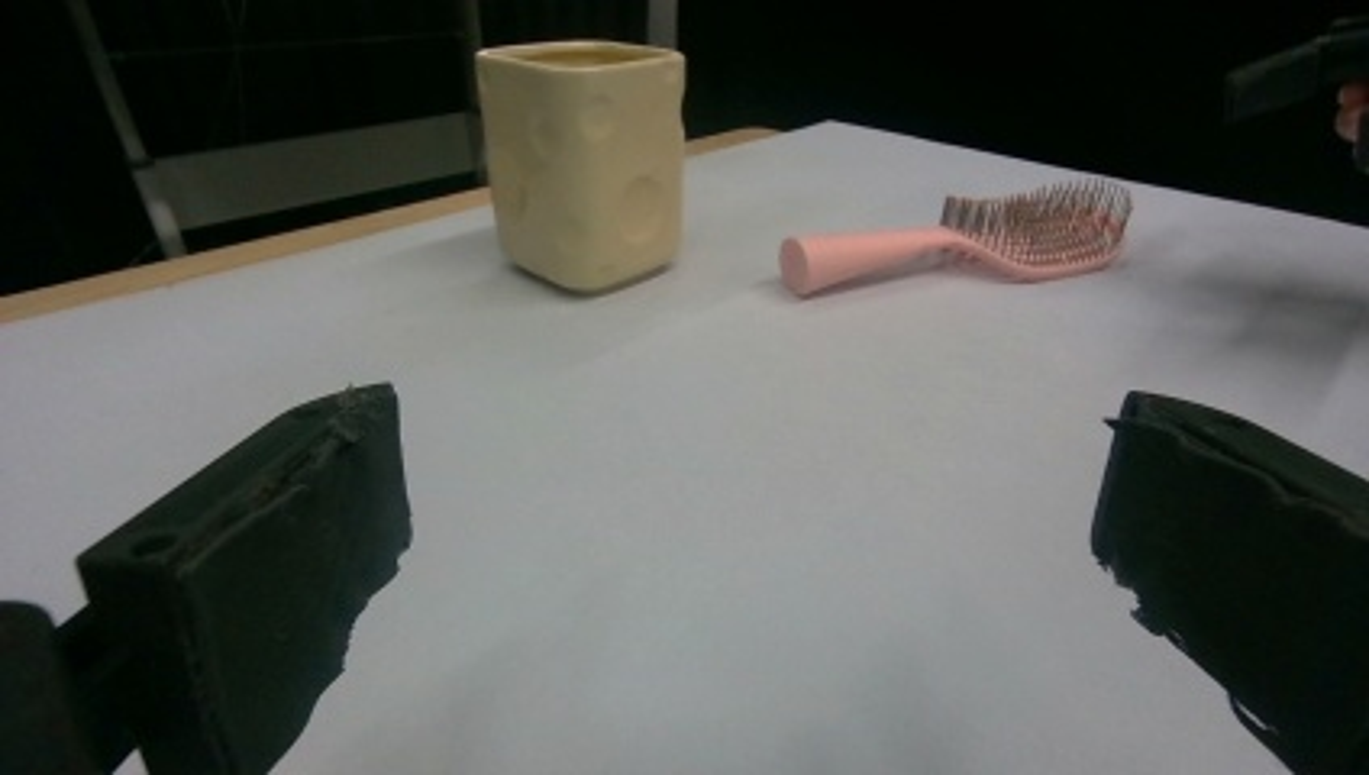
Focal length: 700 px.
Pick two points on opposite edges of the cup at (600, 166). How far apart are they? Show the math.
Physical span ≈ 9.8 cm
Edge pixels: (489, 166), (682, 166)
Apparent span = 682 - 489 = 193 px
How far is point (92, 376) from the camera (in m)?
0.288
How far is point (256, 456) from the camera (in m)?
0.071
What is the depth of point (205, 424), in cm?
26.2
